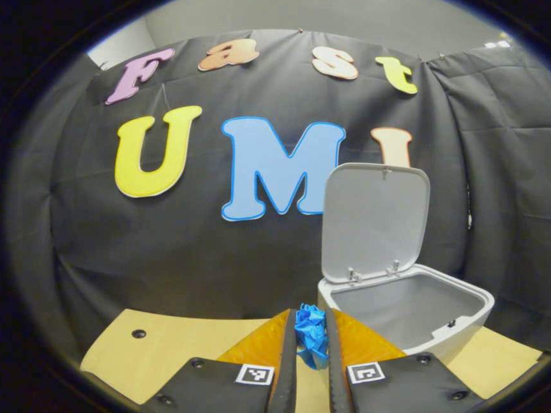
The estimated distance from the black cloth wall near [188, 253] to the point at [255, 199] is 27.8cm.
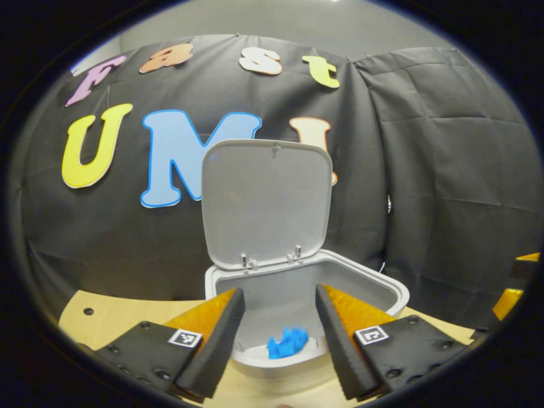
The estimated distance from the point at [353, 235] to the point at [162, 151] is 83.7cm.
